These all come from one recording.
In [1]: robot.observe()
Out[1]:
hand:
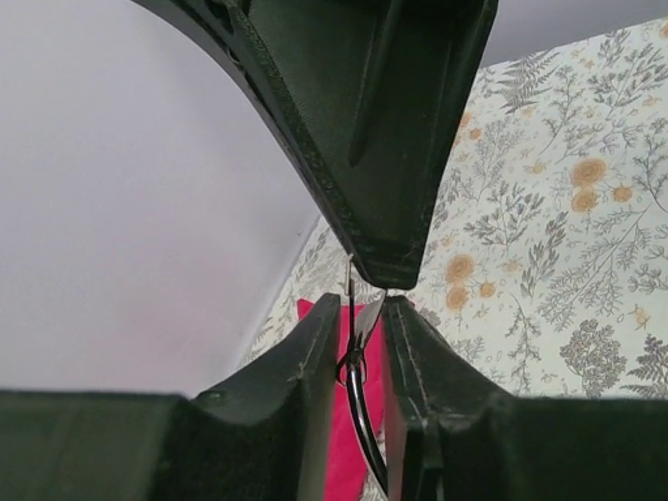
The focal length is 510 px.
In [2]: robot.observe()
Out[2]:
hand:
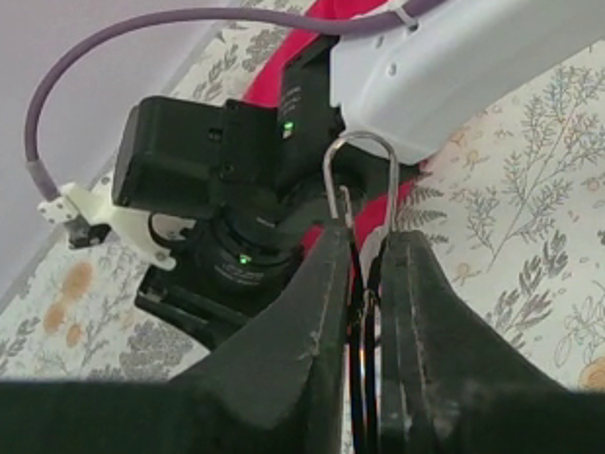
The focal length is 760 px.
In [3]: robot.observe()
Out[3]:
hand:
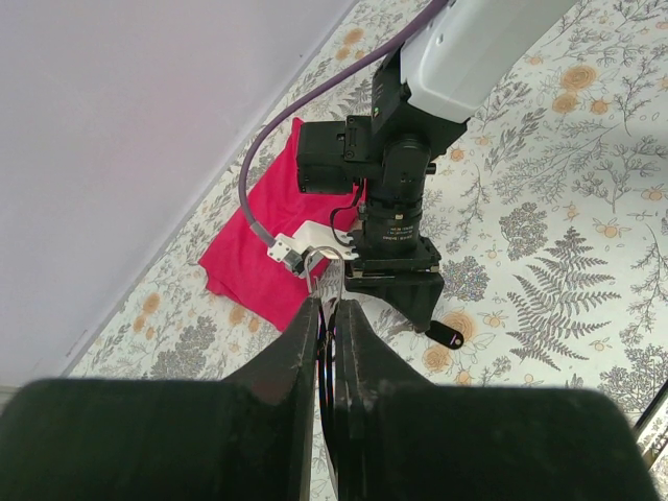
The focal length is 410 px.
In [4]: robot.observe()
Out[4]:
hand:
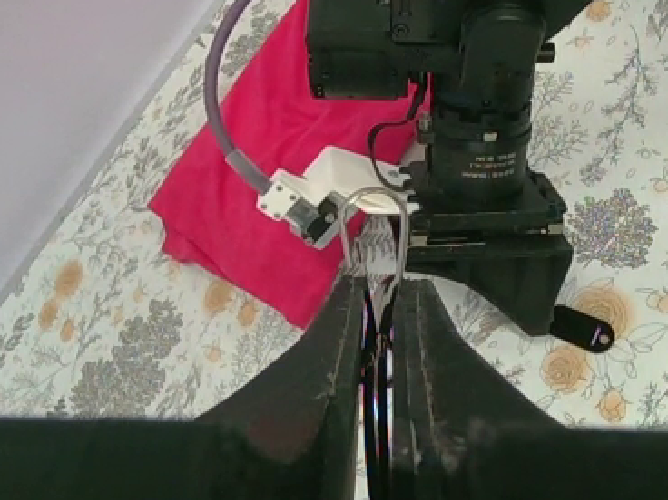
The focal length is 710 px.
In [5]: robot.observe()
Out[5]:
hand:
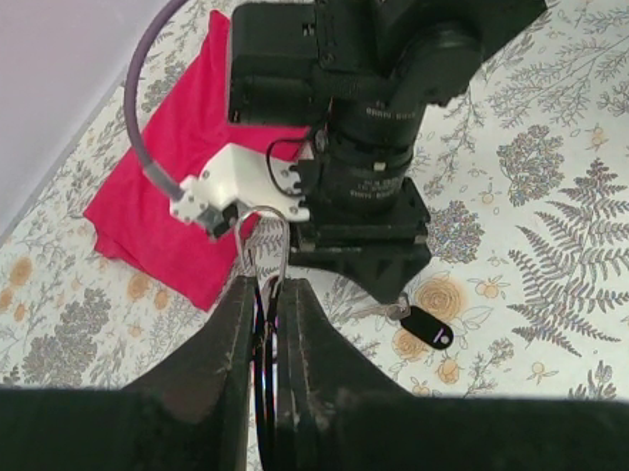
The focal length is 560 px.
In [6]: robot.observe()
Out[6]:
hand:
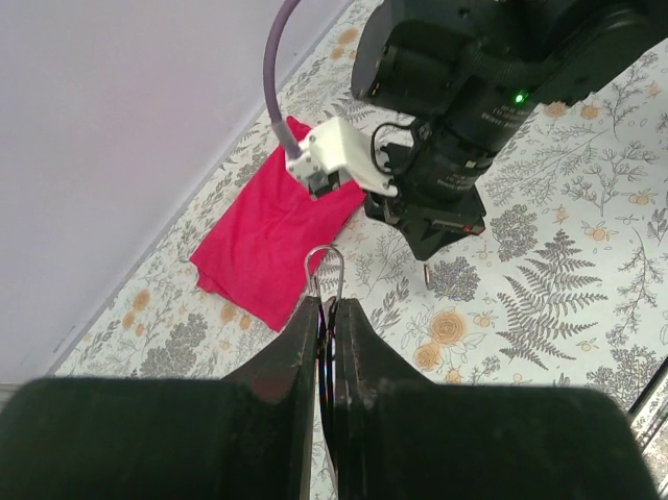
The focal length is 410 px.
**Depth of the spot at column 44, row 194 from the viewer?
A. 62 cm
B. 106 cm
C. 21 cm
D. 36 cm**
A.

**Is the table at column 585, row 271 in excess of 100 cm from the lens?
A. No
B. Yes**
A.

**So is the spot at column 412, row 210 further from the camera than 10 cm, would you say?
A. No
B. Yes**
B.

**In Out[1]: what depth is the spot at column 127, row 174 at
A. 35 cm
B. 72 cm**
B.

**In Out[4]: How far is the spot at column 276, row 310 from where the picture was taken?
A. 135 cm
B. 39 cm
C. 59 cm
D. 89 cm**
C.

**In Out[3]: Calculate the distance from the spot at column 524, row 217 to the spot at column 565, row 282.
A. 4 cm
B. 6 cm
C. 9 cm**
C.

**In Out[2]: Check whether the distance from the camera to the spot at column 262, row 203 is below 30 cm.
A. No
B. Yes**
A.

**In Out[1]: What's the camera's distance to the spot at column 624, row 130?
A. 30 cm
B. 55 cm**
B.

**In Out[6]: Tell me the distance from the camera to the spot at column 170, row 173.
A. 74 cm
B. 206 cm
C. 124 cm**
A.

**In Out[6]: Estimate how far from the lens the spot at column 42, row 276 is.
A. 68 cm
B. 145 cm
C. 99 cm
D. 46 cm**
A.

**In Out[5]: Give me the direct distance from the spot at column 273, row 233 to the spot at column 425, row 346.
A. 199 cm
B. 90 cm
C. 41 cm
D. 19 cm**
D.

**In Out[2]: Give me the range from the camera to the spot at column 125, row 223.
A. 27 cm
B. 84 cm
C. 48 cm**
C.

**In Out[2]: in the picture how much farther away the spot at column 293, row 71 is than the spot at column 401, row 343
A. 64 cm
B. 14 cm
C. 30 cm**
C.

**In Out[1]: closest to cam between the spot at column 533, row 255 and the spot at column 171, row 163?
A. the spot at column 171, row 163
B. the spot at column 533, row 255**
B.

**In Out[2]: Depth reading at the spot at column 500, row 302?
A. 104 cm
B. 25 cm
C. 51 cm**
C.

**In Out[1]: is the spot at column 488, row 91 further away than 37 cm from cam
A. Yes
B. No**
A.

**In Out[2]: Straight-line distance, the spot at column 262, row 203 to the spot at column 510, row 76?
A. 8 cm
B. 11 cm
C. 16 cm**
C.

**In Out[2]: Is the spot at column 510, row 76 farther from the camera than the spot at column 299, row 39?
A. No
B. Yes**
A.

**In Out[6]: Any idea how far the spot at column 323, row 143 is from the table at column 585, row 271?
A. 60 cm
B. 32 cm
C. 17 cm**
B.

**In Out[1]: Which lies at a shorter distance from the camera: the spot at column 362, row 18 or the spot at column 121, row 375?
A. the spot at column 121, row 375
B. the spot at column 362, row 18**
B.

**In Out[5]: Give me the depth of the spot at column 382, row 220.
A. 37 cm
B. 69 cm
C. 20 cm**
A.

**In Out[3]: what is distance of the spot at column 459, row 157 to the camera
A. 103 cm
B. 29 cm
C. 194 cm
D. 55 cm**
D.

